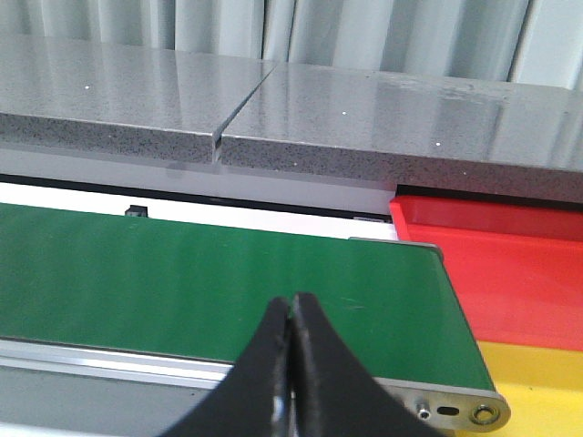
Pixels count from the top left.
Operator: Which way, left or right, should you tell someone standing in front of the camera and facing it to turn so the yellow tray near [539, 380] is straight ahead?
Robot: Left
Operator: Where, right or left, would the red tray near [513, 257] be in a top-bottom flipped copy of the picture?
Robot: Right
